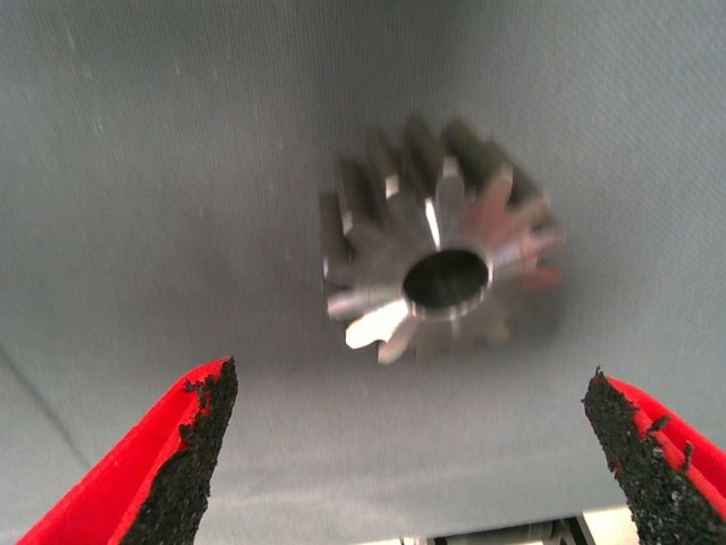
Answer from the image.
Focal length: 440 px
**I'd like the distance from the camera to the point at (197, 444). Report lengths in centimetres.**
7.4 centimetres

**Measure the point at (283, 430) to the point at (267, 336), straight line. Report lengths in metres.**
0.041 metres

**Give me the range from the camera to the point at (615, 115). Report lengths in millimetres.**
89 millimetres

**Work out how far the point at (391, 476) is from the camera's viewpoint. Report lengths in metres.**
0.162 metres

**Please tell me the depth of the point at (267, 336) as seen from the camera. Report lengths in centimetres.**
11.4 centimetres

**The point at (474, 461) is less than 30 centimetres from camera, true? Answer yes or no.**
Yes

